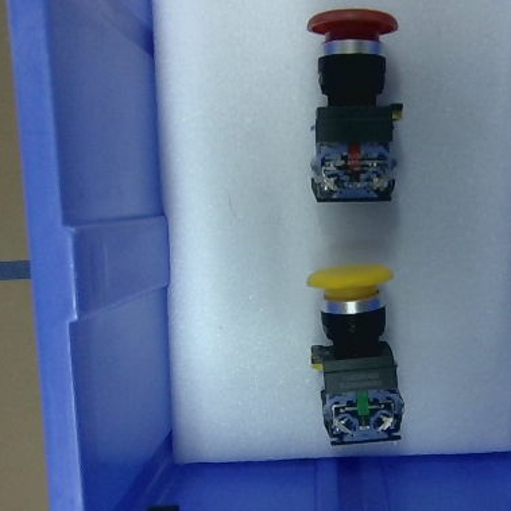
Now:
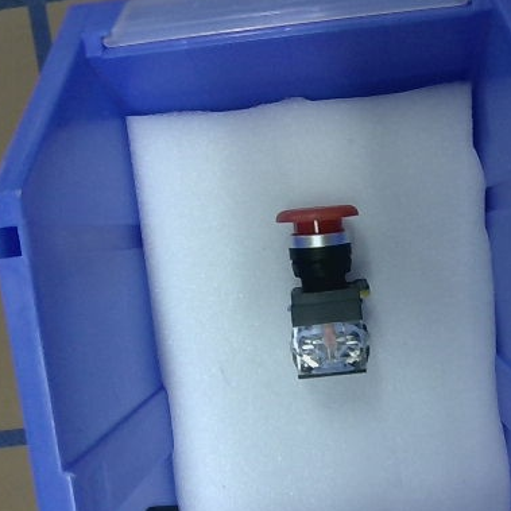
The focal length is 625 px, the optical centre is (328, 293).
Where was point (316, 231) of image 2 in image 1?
[351, 36]
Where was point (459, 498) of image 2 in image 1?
[468, 358]
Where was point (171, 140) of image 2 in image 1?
out of view
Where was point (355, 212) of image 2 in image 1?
[394, 26]
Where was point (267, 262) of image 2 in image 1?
[289, 83]
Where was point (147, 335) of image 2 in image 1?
[152, 148]
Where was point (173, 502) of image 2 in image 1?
[165, 338]
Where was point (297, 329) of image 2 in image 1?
[320, 147]
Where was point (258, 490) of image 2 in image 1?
[257, 334]
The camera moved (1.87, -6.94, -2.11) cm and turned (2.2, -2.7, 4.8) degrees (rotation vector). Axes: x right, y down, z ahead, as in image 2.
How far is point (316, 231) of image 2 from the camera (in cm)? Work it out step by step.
In image 1: (351, 36)
Lens distortion: small
Corrected for the turn = (351, 36) rotated by (-2.2, 2.7, -4.8) degrees = (360, 61)
Disparity in y = 61 - 231 = -170 px
Pixels from centre = 61 - 293 = -232 px
Depth = (focal length * move down - pixels from centre * move ahead) / disparity = (625 * (-6.94) - (-232) * (-2.11)) / (-170) = (-4337.5 - 489.52) / (-170) = -4827.02 / (-170) = 28.4 cm
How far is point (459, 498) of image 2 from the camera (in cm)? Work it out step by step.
In image 1: (468, 358)
Lens distortion: small
Corrected for the turn = (468, 358) rotated by (-2.2, 2.7, -4.8) degrees = (506, 370)
Disparity in y = 370 - 498 = -128 px
Pixels from centre = 370 - 293 = 77 px
Depth = (focal length * move down - pixels from centre * move ahead) / disparity = (625 * (-6.94) - 77 * (-2.11)) / (-128) = (-4337.5 - (-162.47)) / (-128) = -4175.03 / (-128) = 32.6 cm
